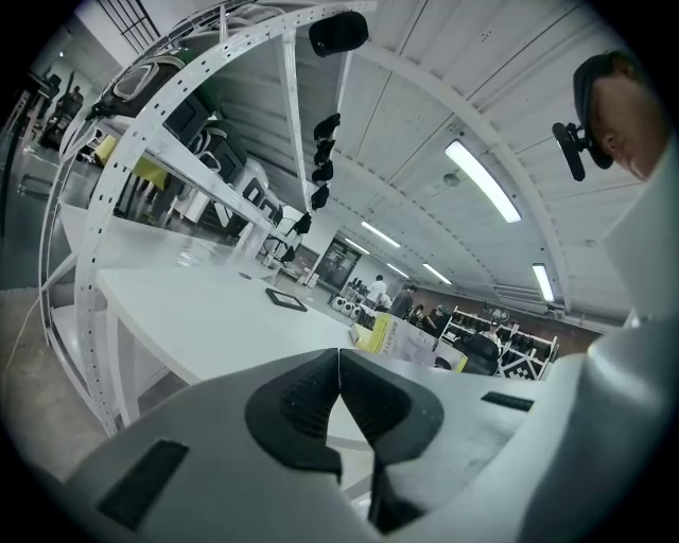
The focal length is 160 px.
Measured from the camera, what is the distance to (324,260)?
5.031 metres

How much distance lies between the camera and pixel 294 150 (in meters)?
0.693

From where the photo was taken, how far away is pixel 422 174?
204.3 cm

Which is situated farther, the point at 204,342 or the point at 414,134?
the point at 414,134

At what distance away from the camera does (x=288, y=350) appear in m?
0.324

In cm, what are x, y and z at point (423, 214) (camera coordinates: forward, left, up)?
(286.9, -171.8, 114.0)

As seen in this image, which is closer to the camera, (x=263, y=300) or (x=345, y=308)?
(x=263, y=300)

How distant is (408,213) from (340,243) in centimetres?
243.3

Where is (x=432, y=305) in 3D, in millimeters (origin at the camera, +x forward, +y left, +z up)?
(4726, -3092, -1122)

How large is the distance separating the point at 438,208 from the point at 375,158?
1.442 metres

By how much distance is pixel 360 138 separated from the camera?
1.994 metres

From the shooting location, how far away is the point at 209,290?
1.153 feet

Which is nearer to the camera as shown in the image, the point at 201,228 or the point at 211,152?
the point at 211,152

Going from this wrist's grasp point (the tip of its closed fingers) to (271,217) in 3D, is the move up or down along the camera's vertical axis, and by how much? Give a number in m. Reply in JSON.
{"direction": "up", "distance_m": 0.515}

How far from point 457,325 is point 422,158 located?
454.5 cm

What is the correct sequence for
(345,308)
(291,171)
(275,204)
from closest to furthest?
(291,171)
(275,204)
(345,308)

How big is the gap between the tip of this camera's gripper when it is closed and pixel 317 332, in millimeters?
425

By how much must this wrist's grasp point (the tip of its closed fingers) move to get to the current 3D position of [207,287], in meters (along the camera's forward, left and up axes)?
(0.244, 0.352, 0.010)

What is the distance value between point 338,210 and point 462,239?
3411mm

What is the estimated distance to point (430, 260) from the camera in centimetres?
445.7

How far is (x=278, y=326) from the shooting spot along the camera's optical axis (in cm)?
40.5

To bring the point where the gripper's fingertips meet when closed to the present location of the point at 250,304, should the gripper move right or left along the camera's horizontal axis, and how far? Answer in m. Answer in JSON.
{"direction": "left", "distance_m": 0.258}

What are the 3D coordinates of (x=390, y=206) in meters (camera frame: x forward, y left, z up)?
(3.326, -1.189, 1.465)

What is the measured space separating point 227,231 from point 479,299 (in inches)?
308.41

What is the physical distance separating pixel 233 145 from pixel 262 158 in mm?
611

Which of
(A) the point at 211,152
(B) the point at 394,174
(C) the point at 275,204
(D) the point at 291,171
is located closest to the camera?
(A) the point at 211,152

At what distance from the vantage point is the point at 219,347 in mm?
214
